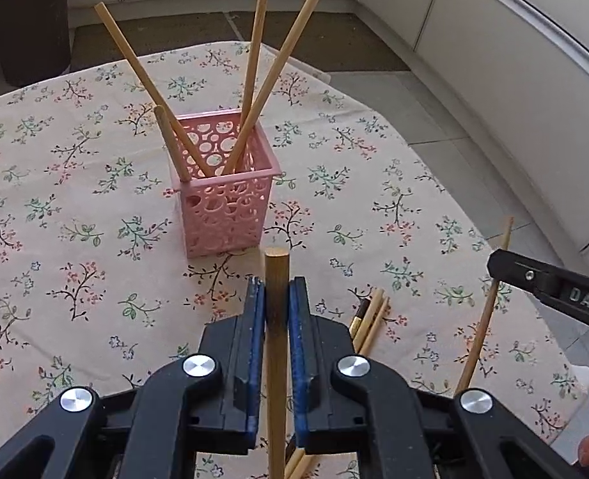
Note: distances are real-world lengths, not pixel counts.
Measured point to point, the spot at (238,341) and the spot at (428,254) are 13.0 inches apart.
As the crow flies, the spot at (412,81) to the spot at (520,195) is 19.1 inches.
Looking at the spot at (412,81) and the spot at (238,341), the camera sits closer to the spot at (238,341).
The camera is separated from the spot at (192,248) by 12.9 inches.
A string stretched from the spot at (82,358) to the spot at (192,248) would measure 5.2 inches.
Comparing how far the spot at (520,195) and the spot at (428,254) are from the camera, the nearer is the spot at (428,254).
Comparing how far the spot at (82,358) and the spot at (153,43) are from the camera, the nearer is the spot at (82,358).
